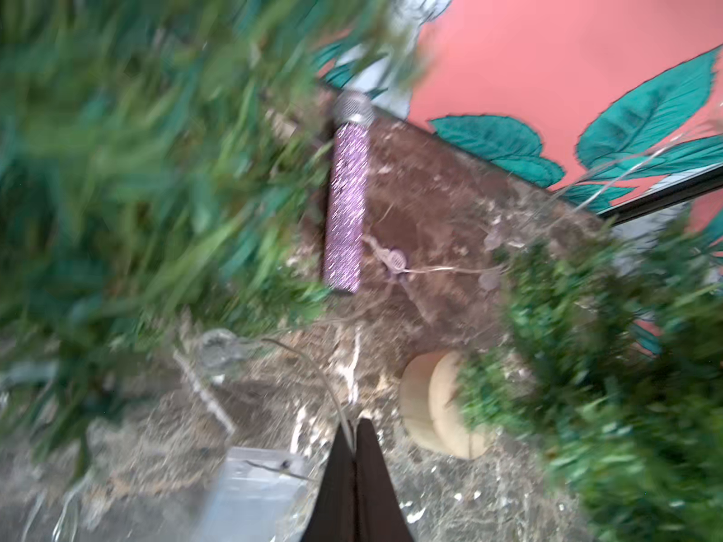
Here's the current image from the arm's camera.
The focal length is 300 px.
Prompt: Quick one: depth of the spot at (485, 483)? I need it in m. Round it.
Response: From the viewpoint of this photo, the spot at (485, 483) is 0.36 m away.

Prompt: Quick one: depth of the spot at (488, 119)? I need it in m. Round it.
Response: From the viewpoint of this photo, the spot at (488, 119) is 0.50 m away.

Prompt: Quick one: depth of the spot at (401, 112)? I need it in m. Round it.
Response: From the viewpoint of this photo, the spot at (401, 112) is 0.49 m away.

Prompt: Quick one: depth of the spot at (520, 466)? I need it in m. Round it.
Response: From the viewpoint of this photo, the spot at (520, 466) is 0.39 m away.

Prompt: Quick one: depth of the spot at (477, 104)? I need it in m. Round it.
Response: From the viewpoint of this photo, the spot at (477, 104) is 0.48 m away.

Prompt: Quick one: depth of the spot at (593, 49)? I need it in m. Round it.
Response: From the viewpoint of this photo, the spot at (593, 49) is 0.40 m away.

